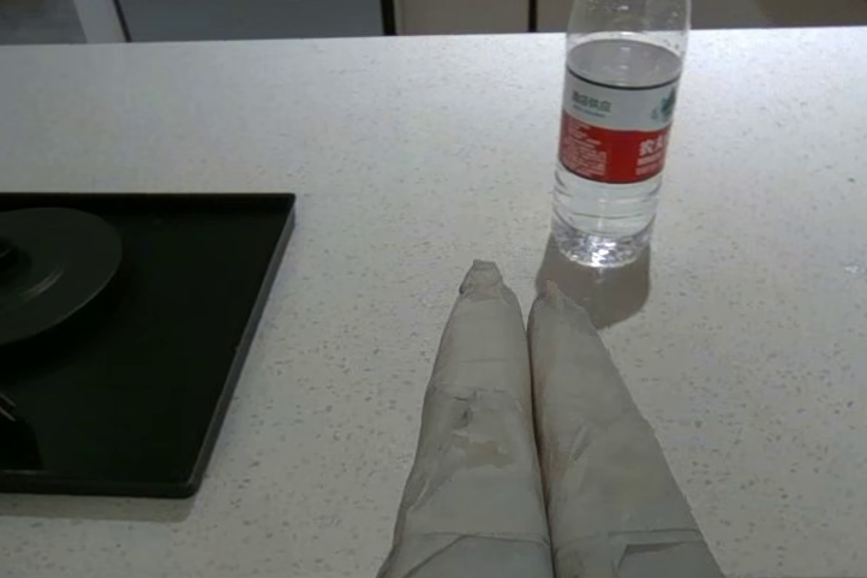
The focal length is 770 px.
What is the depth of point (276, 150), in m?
0.575
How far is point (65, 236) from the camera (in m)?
0.472
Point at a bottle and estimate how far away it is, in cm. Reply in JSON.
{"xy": [627, 34], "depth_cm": 38.1}
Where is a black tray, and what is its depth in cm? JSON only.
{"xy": [120, 398], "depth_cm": 39.1}
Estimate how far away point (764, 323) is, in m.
0.425
